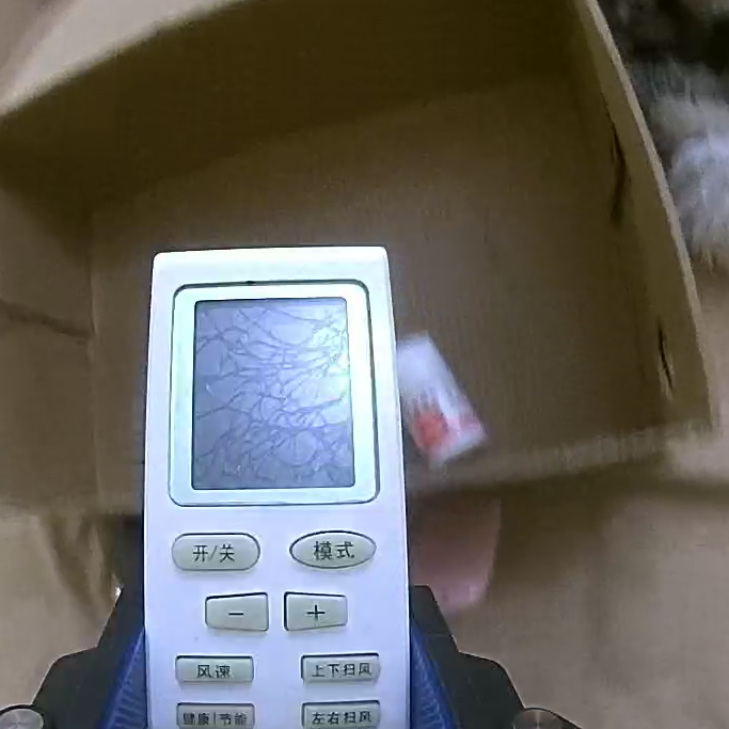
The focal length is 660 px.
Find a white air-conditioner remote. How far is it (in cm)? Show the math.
Position in the image: (276, 583)
Edge pixels: (144, 582), (407, 575)
Size in pixels = √((407 - 144)² + (582 - 575)²) = 263 px
Real size ≈ 4.4 cm
Depth = focal length · real size / size in pixels = 660 · 4.4 / 263 = 11.0 cm
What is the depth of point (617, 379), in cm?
23.6
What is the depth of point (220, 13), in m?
0.212
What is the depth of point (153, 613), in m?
0.105
